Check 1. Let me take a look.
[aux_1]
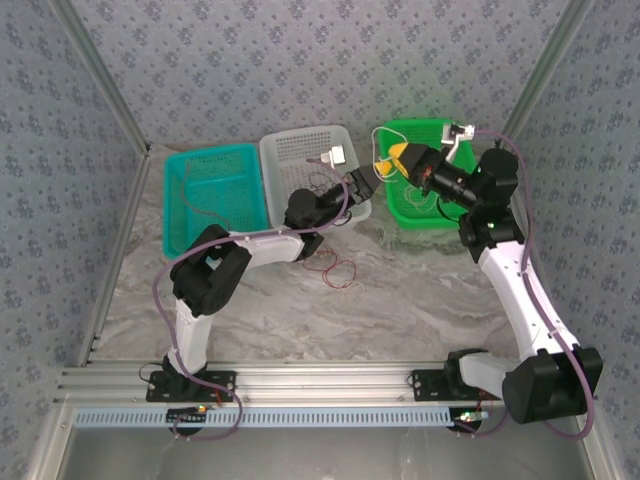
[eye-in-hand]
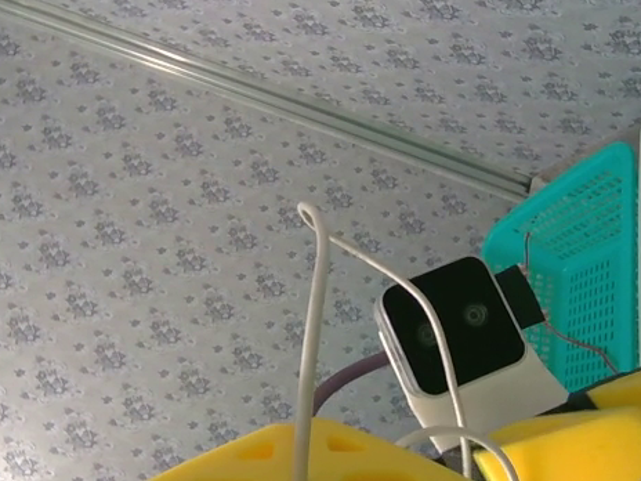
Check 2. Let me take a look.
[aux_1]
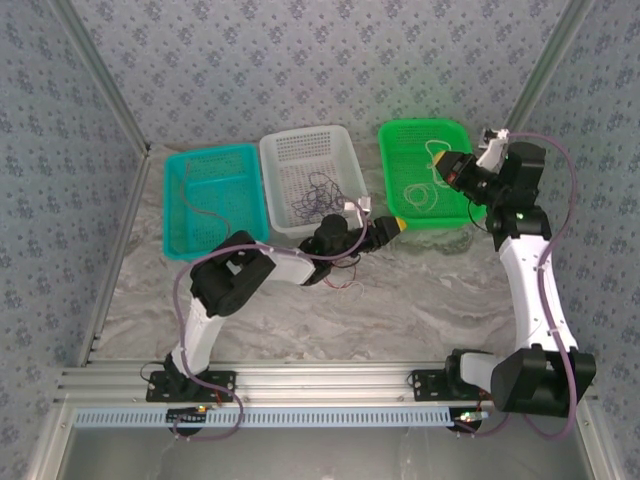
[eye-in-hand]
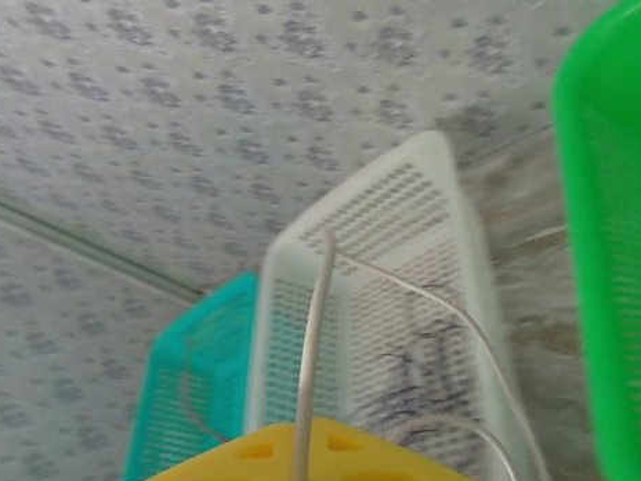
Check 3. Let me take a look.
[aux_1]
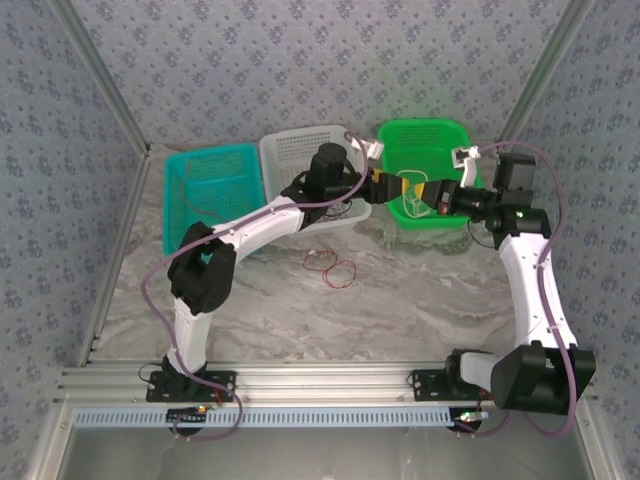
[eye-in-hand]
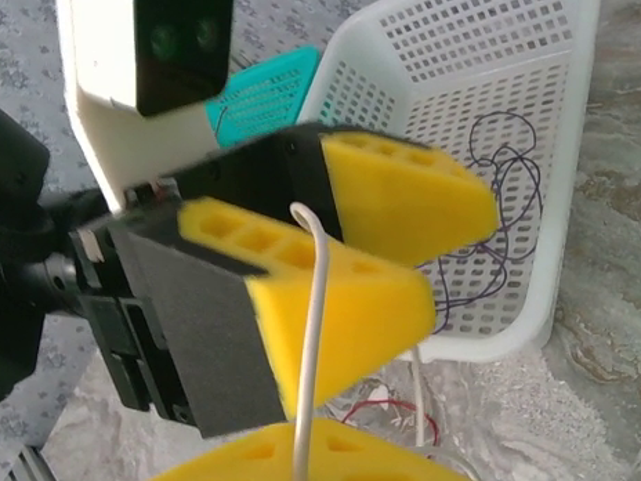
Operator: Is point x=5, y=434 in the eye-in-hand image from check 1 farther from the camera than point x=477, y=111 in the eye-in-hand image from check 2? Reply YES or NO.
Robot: YES.
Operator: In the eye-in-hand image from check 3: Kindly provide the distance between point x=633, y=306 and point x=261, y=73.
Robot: Approx. 18.3 in.
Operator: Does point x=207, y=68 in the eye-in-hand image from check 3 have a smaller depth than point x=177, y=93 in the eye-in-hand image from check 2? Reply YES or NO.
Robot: YES.
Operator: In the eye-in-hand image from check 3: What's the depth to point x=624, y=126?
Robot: Approx. 16.7 in.
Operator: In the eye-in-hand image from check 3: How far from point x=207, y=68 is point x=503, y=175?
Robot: Approx. 14.0 in.
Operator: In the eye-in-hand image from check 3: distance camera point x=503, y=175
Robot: Approx. 18.3 in.
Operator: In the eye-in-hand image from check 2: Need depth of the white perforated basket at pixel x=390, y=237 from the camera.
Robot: Approx. 23.5 in.
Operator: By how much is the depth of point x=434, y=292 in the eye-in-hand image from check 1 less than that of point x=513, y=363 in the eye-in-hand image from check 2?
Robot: 10.0 in.
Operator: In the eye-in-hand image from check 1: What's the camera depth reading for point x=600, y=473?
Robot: Approx. 4.1 in.
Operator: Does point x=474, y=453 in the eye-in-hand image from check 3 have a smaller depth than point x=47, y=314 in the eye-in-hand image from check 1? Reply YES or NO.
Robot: YES.
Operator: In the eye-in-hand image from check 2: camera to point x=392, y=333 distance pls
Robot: Approx. 22.4 in.
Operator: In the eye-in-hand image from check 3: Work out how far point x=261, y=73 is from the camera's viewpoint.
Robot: Approx. 25.4 in.
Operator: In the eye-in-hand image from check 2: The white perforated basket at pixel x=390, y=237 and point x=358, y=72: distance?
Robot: Approx. 7.0 in.
